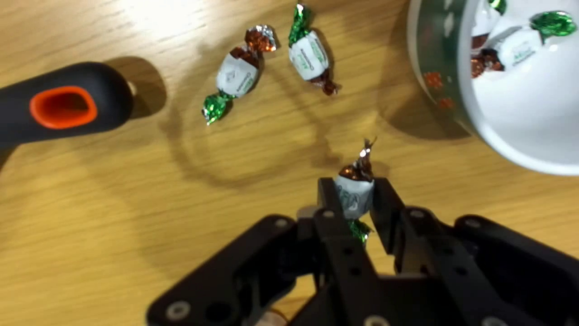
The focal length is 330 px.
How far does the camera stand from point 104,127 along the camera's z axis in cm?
17.3

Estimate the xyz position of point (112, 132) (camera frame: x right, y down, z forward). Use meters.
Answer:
(-0.115, -0.021, 0.213)

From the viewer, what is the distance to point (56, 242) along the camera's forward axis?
9.81 inches

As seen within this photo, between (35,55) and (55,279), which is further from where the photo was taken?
(55,279)

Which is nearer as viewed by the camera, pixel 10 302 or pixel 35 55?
pixel 35 55

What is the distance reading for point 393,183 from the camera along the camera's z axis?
0.765 ft

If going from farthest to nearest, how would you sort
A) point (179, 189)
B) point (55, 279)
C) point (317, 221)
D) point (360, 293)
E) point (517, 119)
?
point (55, 279)
point (179, 189)
point (517, 119)
point (317, 221)
point (360, 293)

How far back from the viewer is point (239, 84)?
0.187 m

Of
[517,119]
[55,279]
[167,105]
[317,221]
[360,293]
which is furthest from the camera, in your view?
[55,279]

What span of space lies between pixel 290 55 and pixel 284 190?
9.4 centimetres

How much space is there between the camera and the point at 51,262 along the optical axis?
25.8 cm

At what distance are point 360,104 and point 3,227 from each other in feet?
0.882

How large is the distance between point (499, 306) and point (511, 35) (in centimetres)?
16.0

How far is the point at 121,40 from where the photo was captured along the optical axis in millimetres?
188

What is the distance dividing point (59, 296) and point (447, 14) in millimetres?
333

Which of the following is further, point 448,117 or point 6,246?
point 6,246

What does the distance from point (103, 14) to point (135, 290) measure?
0.208m

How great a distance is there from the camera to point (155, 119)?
209 mm

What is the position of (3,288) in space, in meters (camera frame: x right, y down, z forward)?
(-0.233, 0.100, 0.268)

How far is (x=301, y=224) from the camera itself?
129mm

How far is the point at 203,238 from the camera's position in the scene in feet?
0.821

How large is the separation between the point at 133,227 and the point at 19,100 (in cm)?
11.1

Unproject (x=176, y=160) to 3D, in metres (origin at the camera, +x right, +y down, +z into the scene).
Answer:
(-0.078, -0.003, 0.222)
